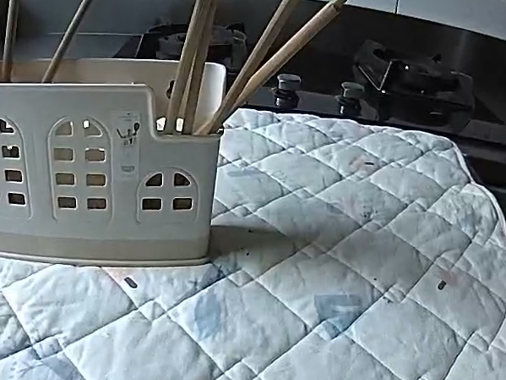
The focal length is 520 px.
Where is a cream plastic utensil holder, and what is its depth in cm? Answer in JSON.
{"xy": [74, 173], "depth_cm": 35.8}
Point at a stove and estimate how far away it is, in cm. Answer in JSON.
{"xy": [403, 88], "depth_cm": 86.3}
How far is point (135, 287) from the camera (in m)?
0.383
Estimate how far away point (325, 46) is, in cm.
110.3
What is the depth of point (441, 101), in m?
0.853
